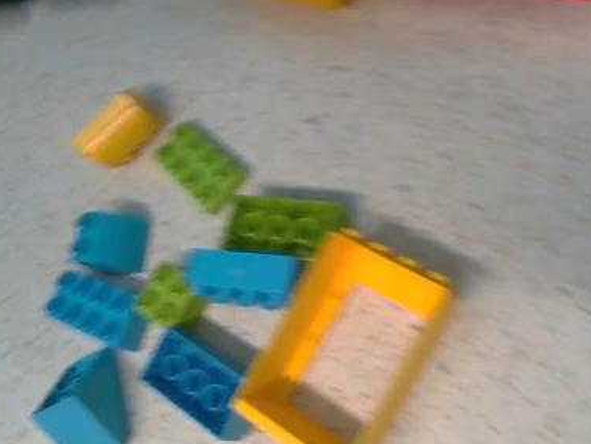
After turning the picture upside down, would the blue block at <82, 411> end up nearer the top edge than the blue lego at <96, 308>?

yes

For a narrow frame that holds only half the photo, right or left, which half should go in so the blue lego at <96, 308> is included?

left

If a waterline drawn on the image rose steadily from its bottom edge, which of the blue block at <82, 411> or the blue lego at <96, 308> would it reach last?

the blue lego

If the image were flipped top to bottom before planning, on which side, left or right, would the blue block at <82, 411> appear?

left

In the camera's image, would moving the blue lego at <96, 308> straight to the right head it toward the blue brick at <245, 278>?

yes

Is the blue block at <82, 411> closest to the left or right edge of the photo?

left

